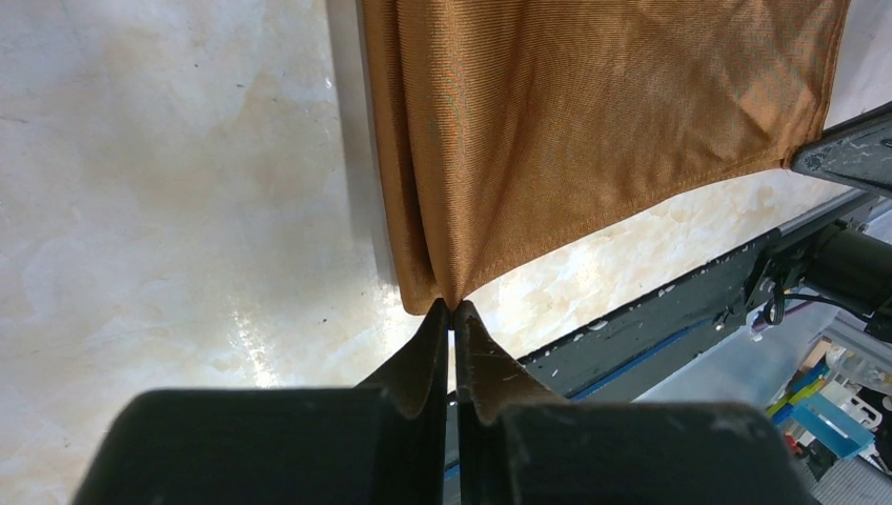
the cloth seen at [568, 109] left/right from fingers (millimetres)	42 to the right
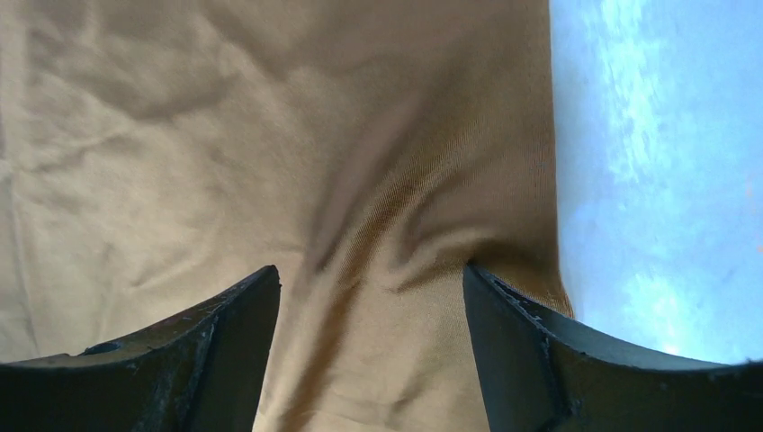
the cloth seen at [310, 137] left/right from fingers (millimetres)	22 to the left
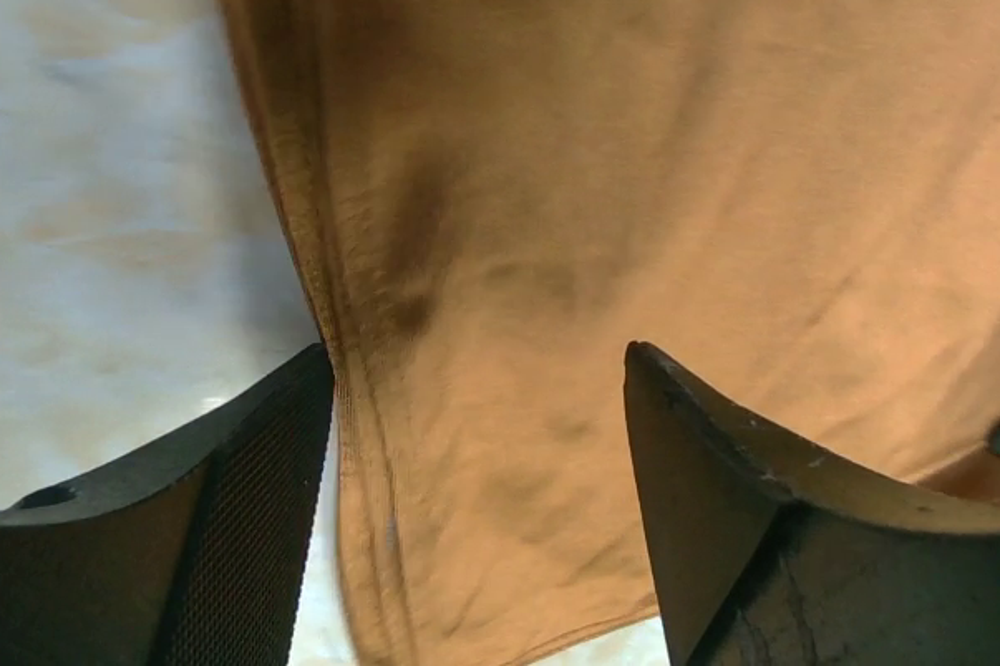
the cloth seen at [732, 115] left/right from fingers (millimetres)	55 to the right
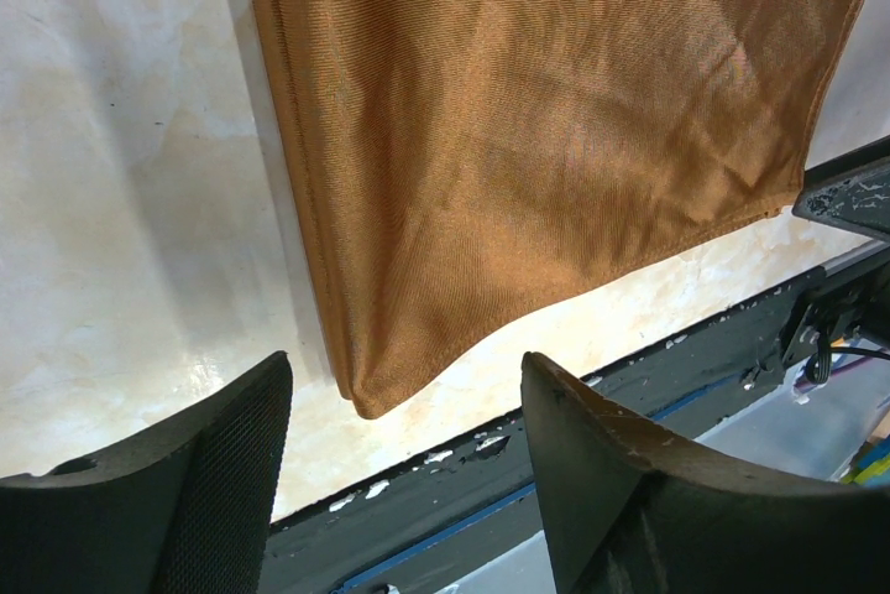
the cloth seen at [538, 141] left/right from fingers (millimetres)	43 to the right
